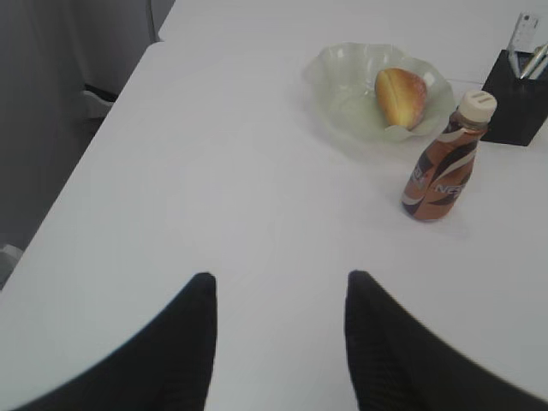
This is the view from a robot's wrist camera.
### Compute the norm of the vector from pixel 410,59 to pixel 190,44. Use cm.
about 36.4cm

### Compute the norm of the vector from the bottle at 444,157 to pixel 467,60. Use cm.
about 40.0cm

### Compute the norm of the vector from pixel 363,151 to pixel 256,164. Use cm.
about 15.1cm

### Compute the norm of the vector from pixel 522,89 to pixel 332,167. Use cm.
about 26.7cm

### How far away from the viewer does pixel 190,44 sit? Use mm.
about 724mm

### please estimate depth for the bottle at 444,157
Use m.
about 0.444m

